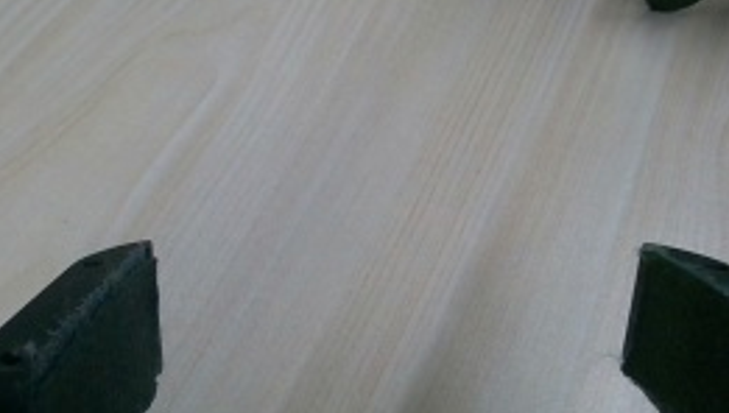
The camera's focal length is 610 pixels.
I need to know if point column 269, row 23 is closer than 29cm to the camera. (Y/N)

Y

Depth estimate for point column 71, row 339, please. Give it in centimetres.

It's roughly 6.8cm from the lens.

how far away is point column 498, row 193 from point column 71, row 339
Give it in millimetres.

Close to 126mm.

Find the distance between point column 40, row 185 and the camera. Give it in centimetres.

That's 16.4cm.

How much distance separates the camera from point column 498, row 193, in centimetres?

That's 17.0cm.

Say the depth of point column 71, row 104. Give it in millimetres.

Approximately 178mm.

